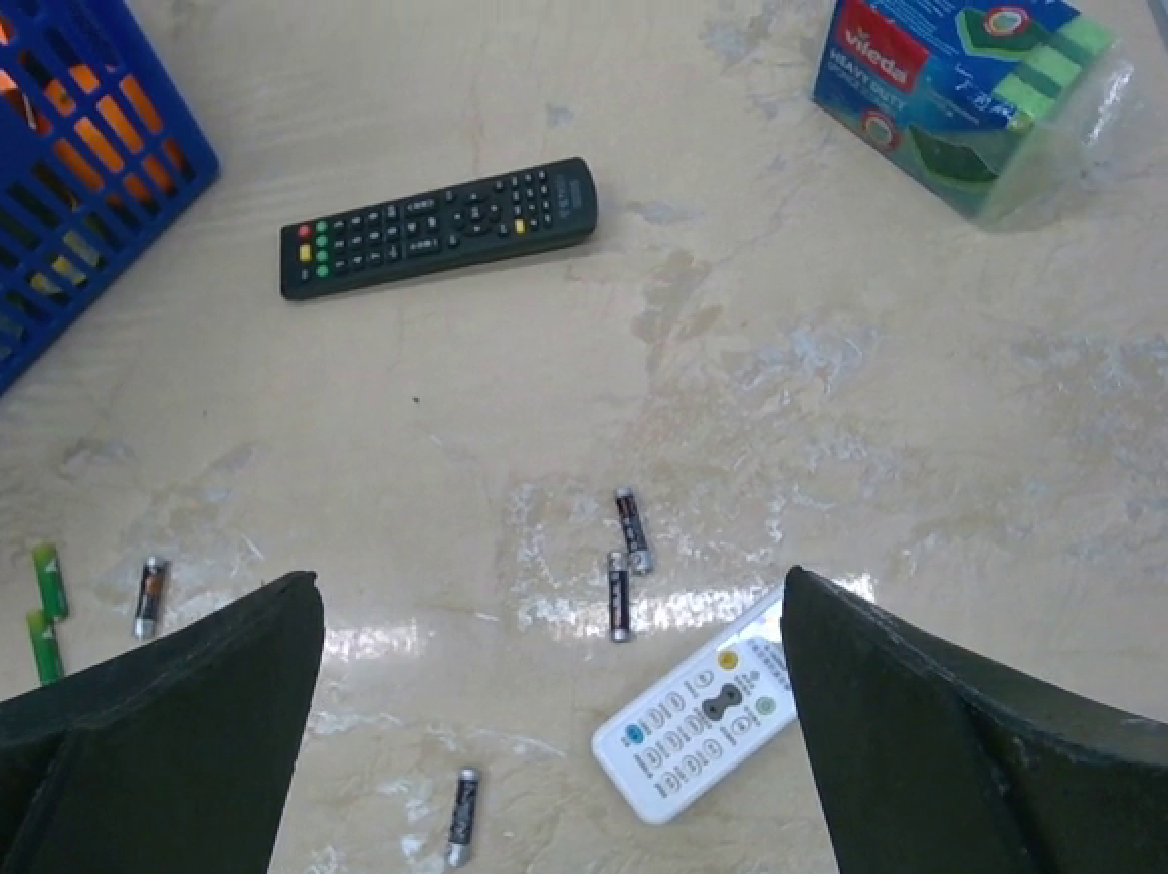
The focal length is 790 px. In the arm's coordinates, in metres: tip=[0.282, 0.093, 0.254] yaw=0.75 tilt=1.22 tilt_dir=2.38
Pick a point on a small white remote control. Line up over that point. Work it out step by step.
Small white remote control: pixel (726, 702)
Going straight down, the gripper lands at: (633, 695)
Error right in the image ~ 0.041 m
Error up in the image ~ -0.005 m
Image right, in the arm's axes = (cos(yaw), sin(yaw)) = (cos(0.75), sin(0.75)) = (0.732, 0.682)
Image up, in the arm's axes = (-sin(yaw), cos(yaw)) = (-0.682, 0.732)
Move = error right * image right + error up * image up = 0.041 * (0.732, 0.682) + (-0.005) * (-0.682, 0.732) = (0.033, 0.024) m
New position = tip + move = (0.282, 0.093) + (0.033, 0.024) = (0.315, 0.117) m
Distance to move = sqrt(0.033**2 + 0.024**2) = 0.041 m
Lined up before moving (within 0.02 m)? 0.041 >= 0.02, so no
